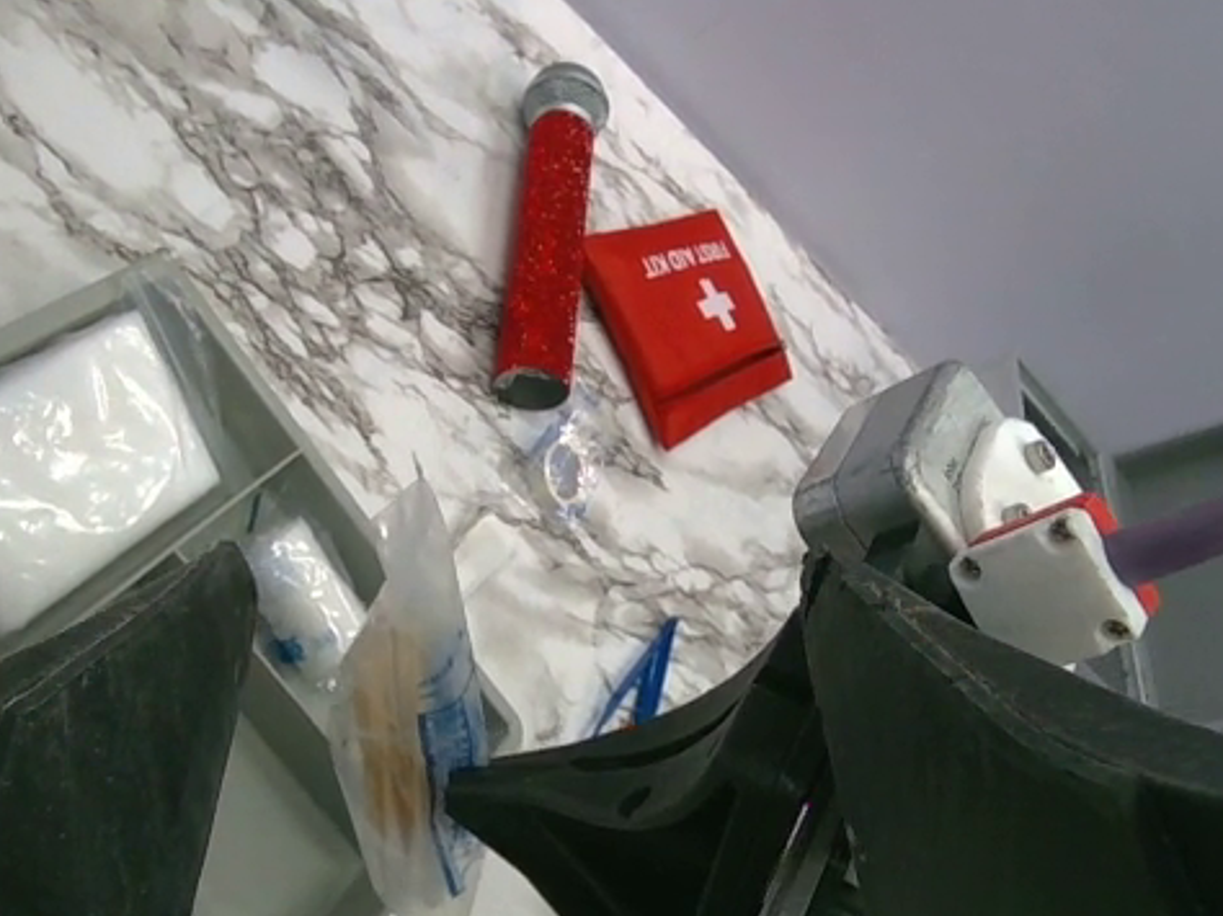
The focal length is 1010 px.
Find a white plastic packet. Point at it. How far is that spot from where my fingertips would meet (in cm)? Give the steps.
Where the fingertips would meet: at (523, 576), depth ~ 14.9 cm
White plastic packet: at (408, 708), depth ~ 25.5 cm
Forward = object depth - fingertip depth = 25.5 - 14.9 = 10.6 cm
Right of the fingertips ~ -3.3 cm
Down from the fingertips ~ 4.7 cm
Straight-line distance = sqrt(forward**2 + right**2 + down**2) = sqrt(10.6**2 + (-3.3)**2 + 4.7**2) = 12.1 cm
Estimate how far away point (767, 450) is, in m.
0.697
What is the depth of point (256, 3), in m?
0.493
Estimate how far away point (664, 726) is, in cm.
23.3
